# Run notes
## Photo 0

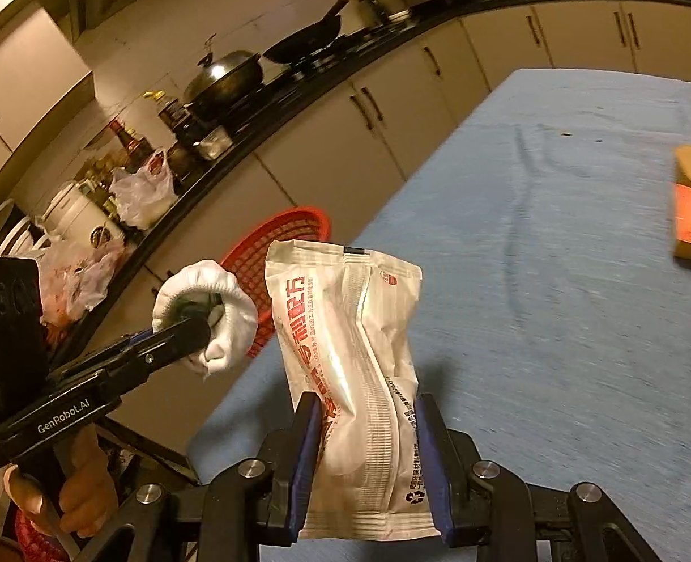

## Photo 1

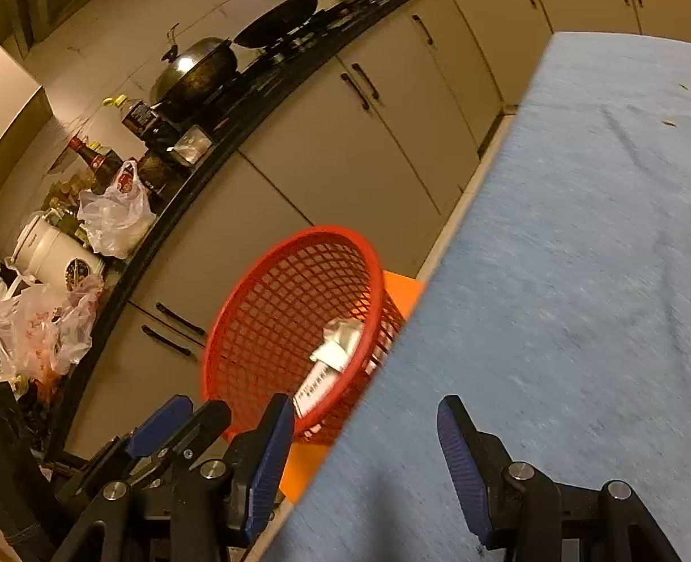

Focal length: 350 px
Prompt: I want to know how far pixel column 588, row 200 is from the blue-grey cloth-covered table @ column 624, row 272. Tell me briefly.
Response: 61 mm

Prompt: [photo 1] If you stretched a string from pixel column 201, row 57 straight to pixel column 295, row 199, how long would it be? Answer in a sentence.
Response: I get 509 mm.

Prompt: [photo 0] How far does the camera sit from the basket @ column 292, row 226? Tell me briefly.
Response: Somewhere near 473 mm.

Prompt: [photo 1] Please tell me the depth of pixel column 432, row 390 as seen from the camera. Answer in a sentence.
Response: The camera is 181 mm from pixel column 432, row 390.

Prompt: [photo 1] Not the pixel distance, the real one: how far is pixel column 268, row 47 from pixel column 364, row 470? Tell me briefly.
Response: Around 1289 mm.

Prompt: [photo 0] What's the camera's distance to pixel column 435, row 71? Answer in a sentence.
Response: The camera is 1152 mm from pixel column 435, row 71.

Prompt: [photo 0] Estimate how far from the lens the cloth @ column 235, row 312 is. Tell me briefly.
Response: 189 mm, roughly.

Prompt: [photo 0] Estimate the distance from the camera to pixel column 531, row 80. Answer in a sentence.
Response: I'd estimate 415 mm.

